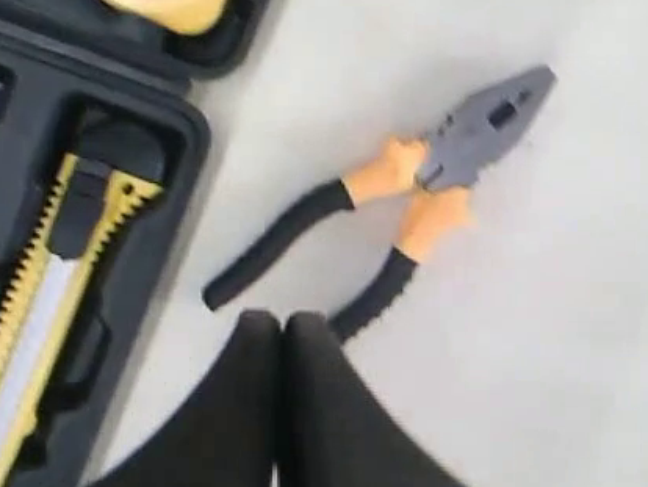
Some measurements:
How far apart, point to point, are the point at (572, 320) and the point at (85, 354)? Answer in inches. Return JSON. -> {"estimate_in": 7}
Is the point at (572, 320) more than 30 inches from where the picture was taken? Return JSON. -> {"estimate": false}
Estimate the camera's range to the point at (368, 320). Answer in inches. Return JSON. -> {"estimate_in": 12}
What's the distance to the point at (378, 475) from the camera position? Answer in inches. Return JSON. -> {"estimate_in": 3}
From where this photo was taken, how far away is the point at (85, 354)? Answer in inches. Return JSON. -> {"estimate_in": 11}
Depth reading at the point at (105, 426)? Answer in inches. Return JSON. -> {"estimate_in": 12}
Please determine how far apart the point at (378, 475) and the point at (357, 187) are. Answer in inches. Return JSON. -> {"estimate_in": 8}
